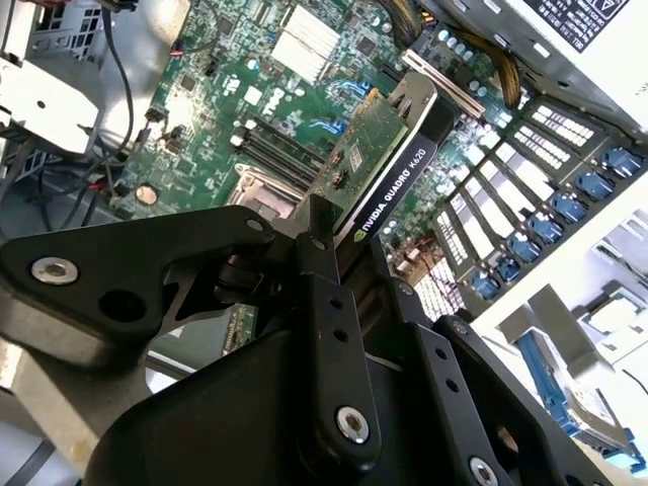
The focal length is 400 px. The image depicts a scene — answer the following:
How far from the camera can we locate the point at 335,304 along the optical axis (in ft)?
0.30

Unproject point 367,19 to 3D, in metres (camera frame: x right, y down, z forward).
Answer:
(0.036, -0.180, 0.322)

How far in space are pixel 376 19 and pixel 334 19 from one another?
3.3cm

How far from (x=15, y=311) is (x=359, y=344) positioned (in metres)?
0.06

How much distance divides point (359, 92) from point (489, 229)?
0.526ft

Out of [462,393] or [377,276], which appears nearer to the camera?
[462,393]

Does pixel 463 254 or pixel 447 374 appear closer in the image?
pixel 447 374

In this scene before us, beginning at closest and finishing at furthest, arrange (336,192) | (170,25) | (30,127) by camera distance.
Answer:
(336,192)
(30,127)
(170,25)

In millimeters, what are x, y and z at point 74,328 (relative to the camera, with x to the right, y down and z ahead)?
(-39, 14, 62)

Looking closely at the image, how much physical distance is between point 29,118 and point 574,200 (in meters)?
0.39

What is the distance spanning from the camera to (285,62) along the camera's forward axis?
33.6 centimetres

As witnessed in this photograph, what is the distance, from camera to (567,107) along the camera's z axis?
0.31 metres

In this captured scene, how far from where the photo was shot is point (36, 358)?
64 mm

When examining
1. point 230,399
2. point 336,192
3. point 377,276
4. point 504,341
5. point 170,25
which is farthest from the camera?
point 504,341

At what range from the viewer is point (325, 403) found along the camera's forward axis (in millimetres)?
65

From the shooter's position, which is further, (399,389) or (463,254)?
(463,254)

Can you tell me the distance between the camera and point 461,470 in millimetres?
62

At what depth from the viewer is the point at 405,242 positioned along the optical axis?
16.64 inches

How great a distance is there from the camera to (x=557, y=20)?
0.19 meters

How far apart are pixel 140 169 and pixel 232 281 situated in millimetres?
338

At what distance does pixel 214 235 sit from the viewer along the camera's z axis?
0.318ft

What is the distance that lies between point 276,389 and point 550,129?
1.074ft

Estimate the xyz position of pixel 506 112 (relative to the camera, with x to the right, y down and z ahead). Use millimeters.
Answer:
(163, -115, 353)
